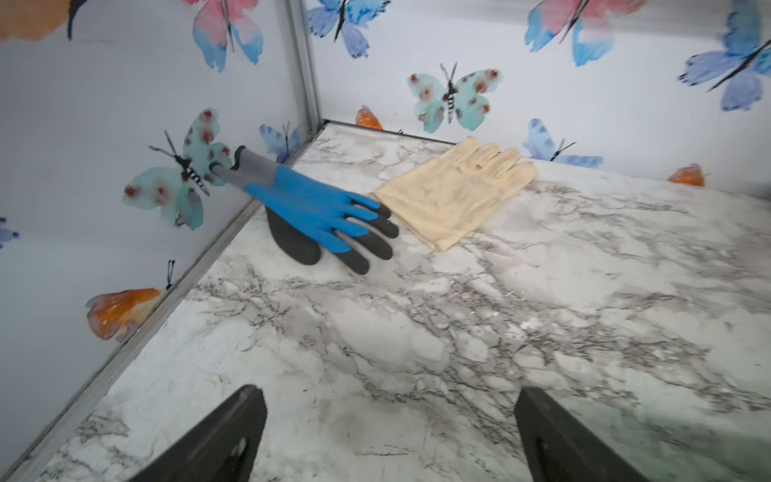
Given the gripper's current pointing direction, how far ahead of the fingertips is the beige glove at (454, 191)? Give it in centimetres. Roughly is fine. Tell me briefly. 31cm more.
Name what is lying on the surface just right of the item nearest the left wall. A pair of cream-coloured gloves lies there.
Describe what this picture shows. Blue and dark grey gloves and cream gloves lie on a marble-patterned surface, with butterfly-patterned walls behind and two dark gripper fingers in the foreground.
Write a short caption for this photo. Work gloves on a marble-patterned surface
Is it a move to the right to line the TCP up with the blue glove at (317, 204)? No.
